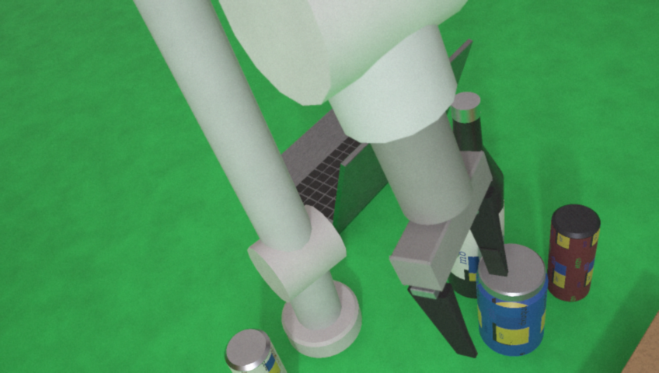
Let me know the depth of the jar at [513, 302]. Answer in a sentence.
=> Seen from the camera, the jar at [513, 302] lies at a depth of 65.0 centimetres.
Check whether the distance from the camera to the can at [572, 251] exceeds 30 centimetres.
=> Yes
Range to the spot at [444, 26]? Answer in a sentence.
=> The depth at the spot at [444, 26] is 128.0 centimetres.
From where this photo was taken, how far away is the spot at [512, 137]? Answer in a sentence.
=> From where the picture was taken, the spot at [512, 137] is about 99.7 centimetres away.
Who is nearer to the camera, the spot at [67, 354] or the spot at [300, 186]? Answer in a sentence.
=> Looking at the spot at [67, 354] and the spot at [300, 186], the camera sits closer to the spot at [67, 354].
Seen from the camera, which is farther off, the spot at [338, 196] or the spot at [579, 12]? Answer in a sentence.
=> Of the spot at [338, 196] and the spot at [579, 12], the one farther from the camera is the spot at [579, 12].
Depth reading at the spot at [299, 236]? Answer in a sentence.
=> The depth of the spot at [299, 236] is 66.3 centimetres.
